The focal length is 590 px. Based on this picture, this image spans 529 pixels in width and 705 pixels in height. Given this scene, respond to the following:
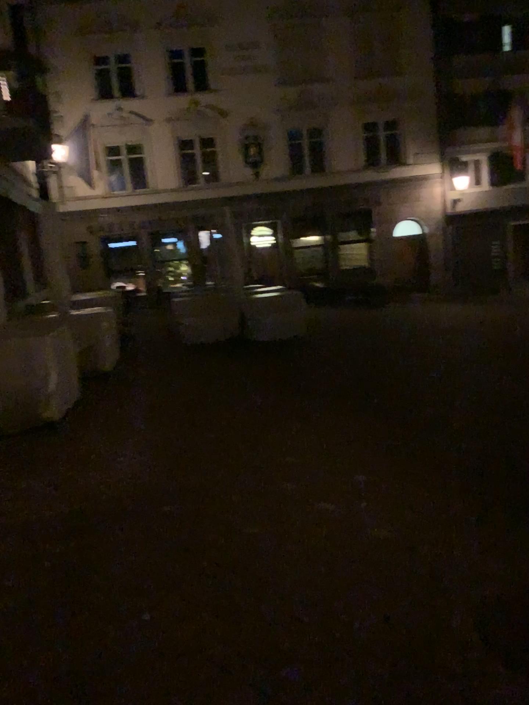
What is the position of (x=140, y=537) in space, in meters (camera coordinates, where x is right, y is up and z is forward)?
(-0.70, -1.09, 3.33)

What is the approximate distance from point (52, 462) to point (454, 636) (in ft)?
10.6

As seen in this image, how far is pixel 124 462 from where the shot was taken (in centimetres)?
453

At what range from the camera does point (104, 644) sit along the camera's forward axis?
2424 mm

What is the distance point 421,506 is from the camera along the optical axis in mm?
3660

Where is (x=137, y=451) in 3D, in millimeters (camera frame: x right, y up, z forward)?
(-1024, -873, 4781)

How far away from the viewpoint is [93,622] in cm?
257

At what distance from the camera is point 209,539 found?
328 cm

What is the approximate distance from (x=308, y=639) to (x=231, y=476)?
187 centimetres

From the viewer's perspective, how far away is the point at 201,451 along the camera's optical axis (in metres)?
4.77

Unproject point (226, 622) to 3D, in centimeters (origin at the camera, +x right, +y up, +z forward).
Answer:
(-16, -121, 255)

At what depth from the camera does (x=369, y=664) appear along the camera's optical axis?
2.27 meters

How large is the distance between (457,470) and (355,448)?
0.85 m

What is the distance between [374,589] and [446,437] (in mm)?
2341

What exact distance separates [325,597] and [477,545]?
1.00 m

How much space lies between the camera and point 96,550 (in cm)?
319

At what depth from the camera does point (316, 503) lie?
374 cm
